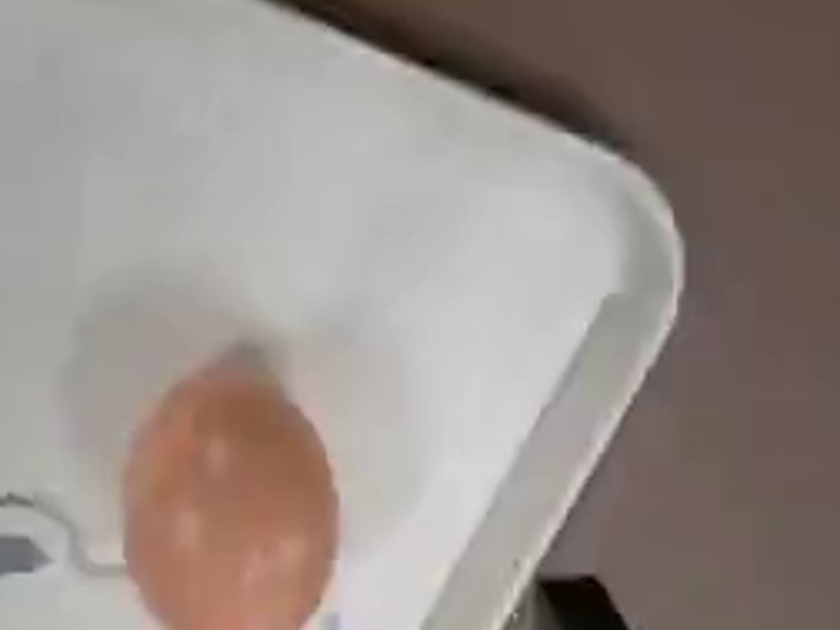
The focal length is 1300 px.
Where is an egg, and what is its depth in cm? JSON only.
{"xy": [228, 485], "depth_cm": 24.0}
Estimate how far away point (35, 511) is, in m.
0.269
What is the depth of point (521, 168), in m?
0.262
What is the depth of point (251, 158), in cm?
25.4
